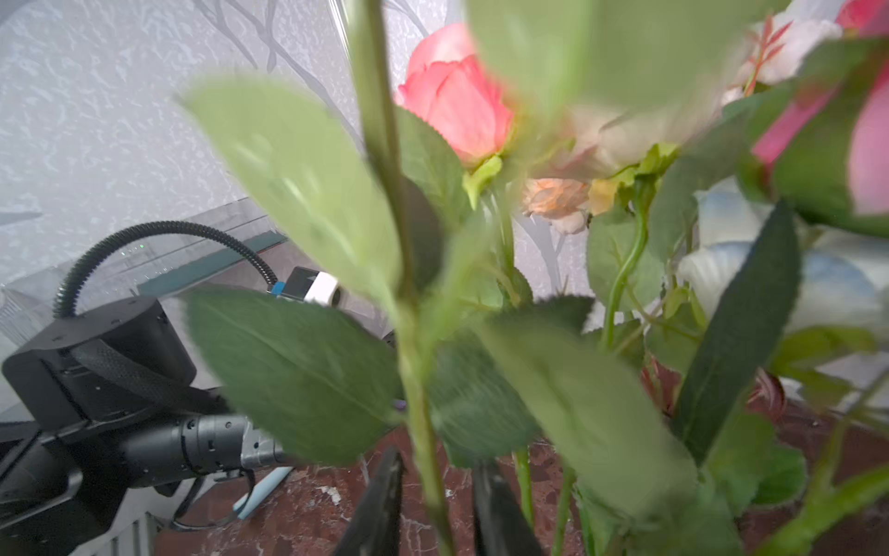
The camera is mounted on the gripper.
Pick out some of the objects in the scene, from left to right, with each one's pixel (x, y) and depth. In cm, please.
- white artificial flower: [609, 141]; 13.1 cm
- white artificial flower: [783, 43]; 20.2 cm

